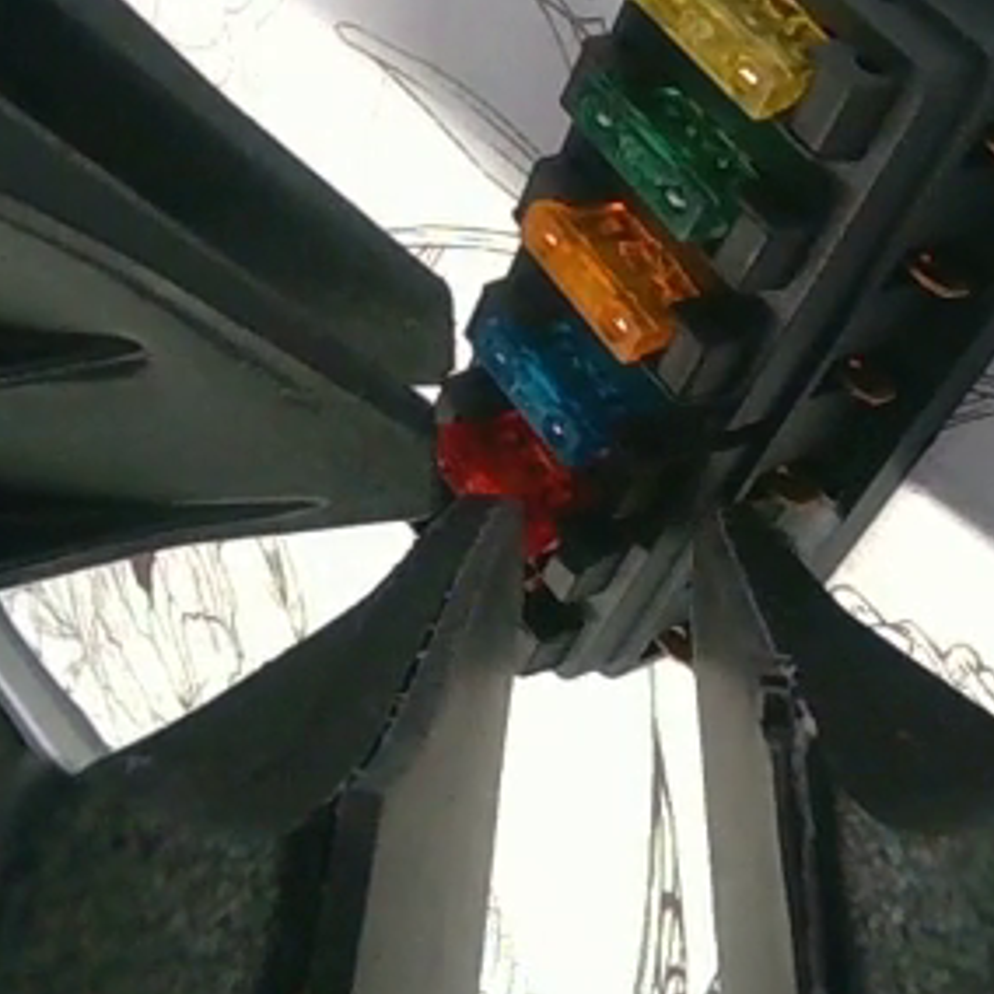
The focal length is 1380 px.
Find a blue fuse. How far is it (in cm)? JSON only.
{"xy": [554, 369], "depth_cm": 14.4}
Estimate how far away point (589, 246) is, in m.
0.14
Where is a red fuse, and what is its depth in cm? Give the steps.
Position in the image: (491, 456)
Endpoints: (455, 422), (557, 523)
Apparent size = sqrt((557 - 455)^2 + (523 - 422)^2) = 144 px
Actual size: about 1.6 cm
Distance = focal length * actual size / apparent size = 1380 * 1.6 / 144 = 15.3 cm
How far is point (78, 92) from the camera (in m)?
0.15
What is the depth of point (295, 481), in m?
0.15
